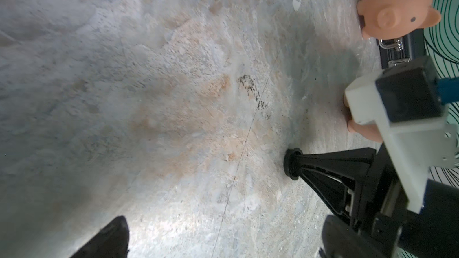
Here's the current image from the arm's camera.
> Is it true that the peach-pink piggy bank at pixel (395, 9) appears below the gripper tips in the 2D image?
no
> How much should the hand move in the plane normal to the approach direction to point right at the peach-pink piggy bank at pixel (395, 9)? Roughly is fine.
right 30 centimetres and up 9 centimetres
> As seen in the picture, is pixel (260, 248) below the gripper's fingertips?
yes
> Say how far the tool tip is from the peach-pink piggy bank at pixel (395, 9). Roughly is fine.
45 centimetres
